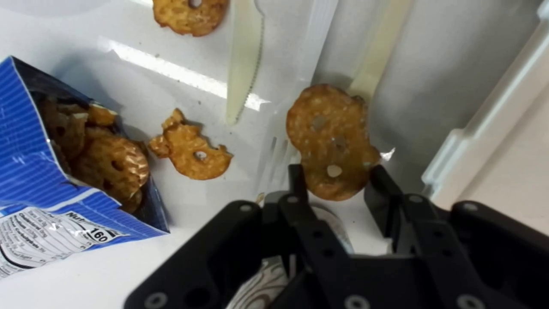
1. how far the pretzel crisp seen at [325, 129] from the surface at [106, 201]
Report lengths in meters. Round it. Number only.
0.12
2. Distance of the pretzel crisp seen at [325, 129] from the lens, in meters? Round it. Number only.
0.16
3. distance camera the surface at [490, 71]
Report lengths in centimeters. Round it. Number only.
16
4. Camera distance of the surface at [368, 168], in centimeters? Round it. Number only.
16
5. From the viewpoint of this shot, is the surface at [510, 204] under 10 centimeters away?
no
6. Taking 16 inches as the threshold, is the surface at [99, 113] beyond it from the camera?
no
